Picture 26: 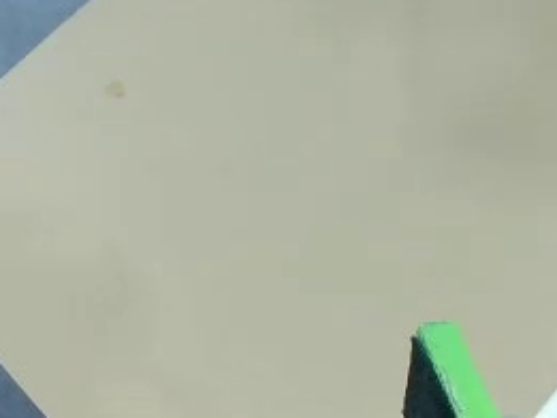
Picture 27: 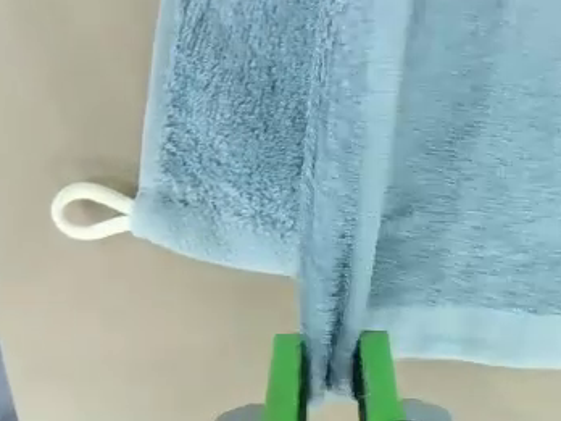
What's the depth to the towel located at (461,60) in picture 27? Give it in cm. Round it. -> I'd say 17 cm.
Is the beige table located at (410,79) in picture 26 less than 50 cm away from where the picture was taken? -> no
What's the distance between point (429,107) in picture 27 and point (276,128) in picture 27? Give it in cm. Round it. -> Roughly 5 cm in a straight line.
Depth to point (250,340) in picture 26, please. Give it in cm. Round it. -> Around 67 cm.
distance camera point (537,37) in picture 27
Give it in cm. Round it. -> I'd say 16 cm.
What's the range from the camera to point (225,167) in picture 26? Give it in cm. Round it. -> That's 72 cm.
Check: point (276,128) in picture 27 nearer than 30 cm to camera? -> yes
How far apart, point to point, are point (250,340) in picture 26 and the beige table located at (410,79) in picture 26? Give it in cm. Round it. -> Estimated: 29 cm.
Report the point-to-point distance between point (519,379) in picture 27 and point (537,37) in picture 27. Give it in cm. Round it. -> Roughly 13 cm in a straight line.
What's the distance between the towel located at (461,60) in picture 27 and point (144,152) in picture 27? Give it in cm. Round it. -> They're about 11 cm apart.
